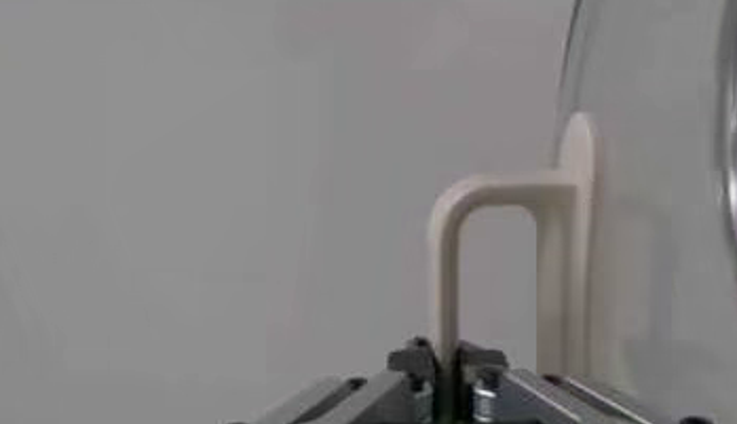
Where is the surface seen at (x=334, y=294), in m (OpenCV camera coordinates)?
(-0.026, 0.064, 0.546)

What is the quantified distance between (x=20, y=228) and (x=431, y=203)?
0.33 meters

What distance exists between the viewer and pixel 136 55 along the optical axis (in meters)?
0.55

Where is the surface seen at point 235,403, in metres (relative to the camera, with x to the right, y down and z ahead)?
(-0.105, 0.152, 0.559)

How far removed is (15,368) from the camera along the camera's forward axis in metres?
0.58

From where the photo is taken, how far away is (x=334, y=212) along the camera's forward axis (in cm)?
54.0

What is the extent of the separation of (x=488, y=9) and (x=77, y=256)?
37.6cm

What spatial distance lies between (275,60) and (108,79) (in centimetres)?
13.3

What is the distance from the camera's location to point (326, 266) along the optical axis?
544 millimetres

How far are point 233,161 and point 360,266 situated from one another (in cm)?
12.8

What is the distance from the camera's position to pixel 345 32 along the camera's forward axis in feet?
1.73

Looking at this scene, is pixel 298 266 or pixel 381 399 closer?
pixel 381 399

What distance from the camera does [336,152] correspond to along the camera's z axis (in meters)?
0.54

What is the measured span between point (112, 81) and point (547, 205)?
419 mm

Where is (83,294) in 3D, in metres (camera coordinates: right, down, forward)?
(-0.226, 0.065, 0.566)

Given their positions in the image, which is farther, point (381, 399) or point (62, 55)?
point (62, 55)

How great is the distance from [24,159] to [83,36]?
0.11 m

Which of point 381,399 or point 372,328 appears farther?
point 372,328

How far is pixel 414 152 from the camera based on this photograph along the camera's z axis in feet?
1.75

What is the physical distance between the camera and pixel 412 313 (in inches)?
21.37

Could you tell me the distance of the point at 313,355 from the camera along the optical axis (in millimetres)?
551
